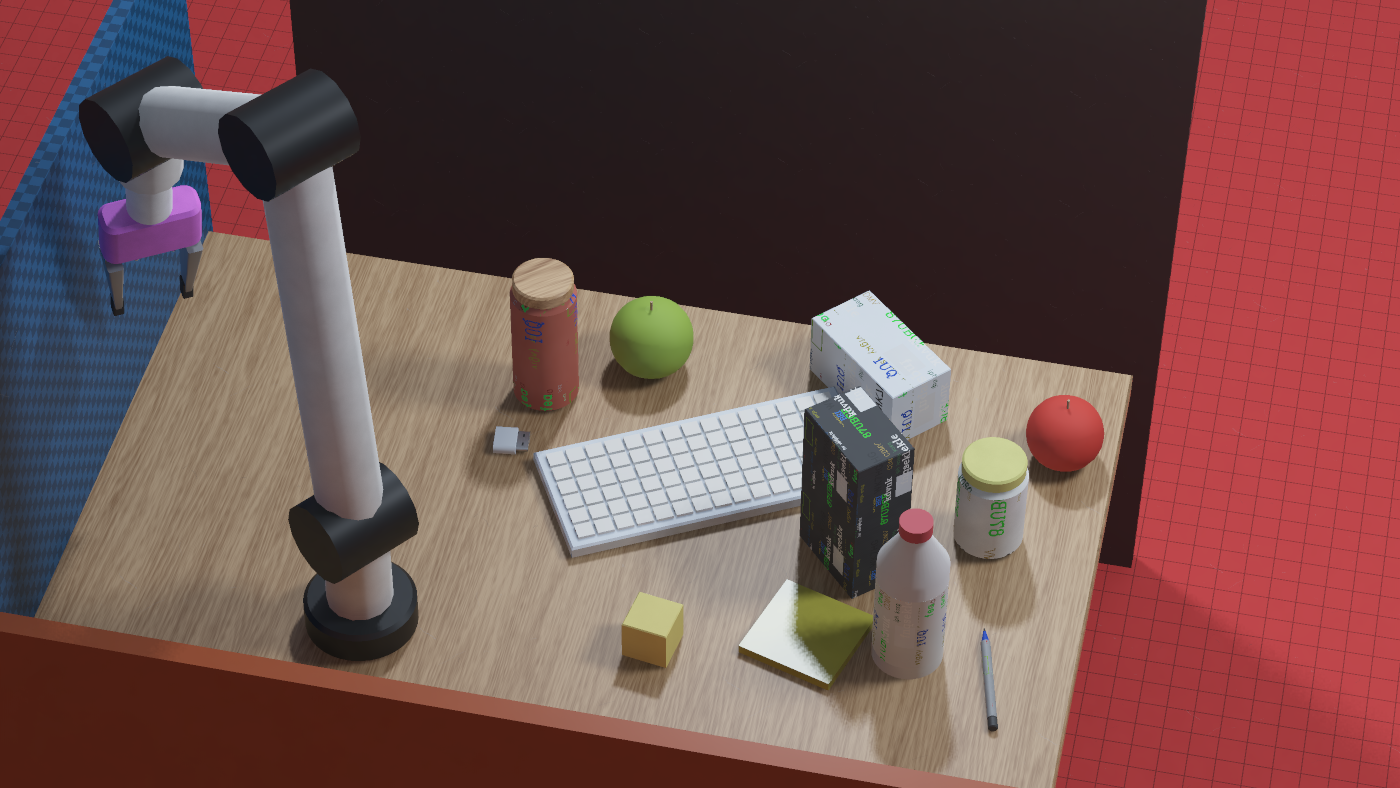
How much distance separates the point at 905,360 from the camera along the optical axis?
3.564 metres

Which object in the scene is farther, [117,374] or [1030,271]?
[1030,271]

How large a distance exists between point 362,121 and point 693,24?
423mm

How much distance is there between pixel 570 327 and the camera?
3542mm

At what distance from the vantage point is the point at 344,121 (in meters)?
3.031

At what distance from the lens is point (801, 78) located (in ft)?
12.943

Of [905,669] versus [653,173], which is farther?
[653,173]

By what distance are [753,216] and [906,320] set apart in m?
0.213

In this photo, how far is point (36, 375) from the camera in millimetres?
3322

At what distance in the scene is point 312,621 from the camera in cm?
338.0

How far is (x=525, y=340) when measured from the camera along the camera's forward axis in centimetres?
354.3

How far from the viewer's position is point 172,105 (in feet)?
10.253

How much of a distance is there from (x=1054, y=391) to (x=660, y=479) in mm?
402

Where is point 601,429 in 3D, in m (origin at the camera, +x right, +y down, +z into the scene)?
(-0.094, 0.034, 3.595)

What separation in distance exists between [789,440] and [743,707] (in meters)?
0.320

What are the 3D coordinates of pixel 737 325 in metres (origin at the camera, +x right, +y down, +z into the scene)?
(0.037, -0.067, 3.696)

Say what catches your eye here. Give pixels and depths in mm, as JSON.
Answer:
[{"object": "jar", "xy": [544, 334], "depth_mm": 3531}, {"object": "pen", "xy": [989, 683], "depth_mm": 3365}]
